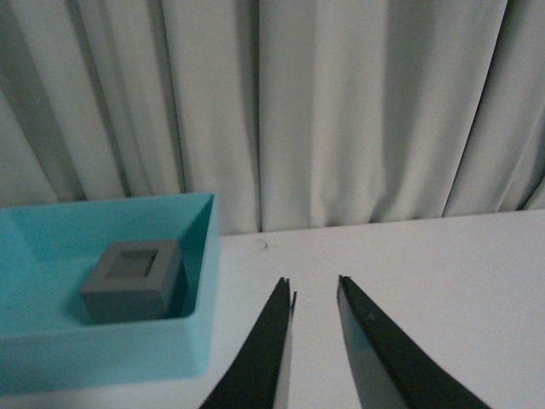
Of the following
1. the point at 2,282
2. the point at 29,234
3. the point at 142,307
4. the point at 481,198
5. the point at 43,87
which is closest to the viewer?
the point at 142,307

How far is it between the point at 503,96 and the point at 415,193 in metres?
0.187

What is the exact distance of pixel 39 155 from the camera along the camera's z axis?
49.6 cm

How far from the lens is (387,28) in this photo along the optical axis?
43.2cm

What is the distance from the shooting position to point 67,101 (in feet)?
1.419

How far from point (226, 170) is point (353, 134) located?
202 millimetres

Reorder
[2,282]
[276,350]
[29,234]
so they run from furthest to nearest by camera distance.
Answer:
[29,234], [2,282], [276,350]

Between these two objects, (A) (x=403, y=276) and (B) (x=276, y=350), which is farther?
(A) (x=403, y=276)

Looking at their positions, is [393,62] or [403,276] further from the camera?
[403,276]

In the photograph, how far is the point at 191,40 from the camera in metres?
0.405

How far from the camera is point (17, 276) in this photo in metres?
0.505

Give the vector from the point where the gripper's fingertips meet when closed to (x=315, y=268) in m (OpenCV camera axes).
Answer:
(0.056, 0.068, 0.412)

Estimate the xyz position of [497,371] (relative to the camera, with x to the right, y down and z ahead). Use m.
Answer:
(0.244, 0.177, 0.364)

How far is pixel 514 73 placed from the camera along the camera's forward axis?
44.6 cm

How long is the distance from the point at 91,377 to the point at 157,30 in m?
0.399

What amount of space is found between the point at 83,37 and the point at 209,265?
0.321m

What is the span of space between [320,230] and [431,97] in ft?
0.881

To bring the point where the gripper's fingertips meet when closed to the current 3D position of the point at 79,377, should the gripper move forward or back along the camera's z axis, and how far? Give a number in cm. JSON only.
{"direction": "forward", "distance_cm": 25.3}

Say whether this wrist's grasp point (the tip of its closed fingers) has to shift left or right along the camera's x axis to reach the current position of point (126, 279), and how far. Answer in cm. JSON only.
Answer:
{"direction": "left", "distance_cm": 17.4}

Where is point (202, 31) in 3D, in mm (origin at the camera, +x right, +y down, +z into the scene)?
(-85, -213, 405)

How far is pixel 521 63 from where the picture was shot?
0.438m

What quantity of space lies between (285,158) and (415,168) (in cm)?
21.1

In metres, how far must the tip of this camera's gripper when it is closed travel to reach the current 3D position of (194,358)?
0.293

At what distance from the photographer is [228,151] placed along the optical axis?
19.89 inches

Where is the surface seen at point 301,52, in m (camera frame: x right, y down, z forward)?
(0.035, -0.192, 0.414)

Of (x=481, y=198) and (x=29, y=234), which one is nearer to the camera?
(x=29, y=234)

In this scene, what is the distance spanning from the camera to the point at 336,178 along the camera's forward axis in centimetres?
55.7
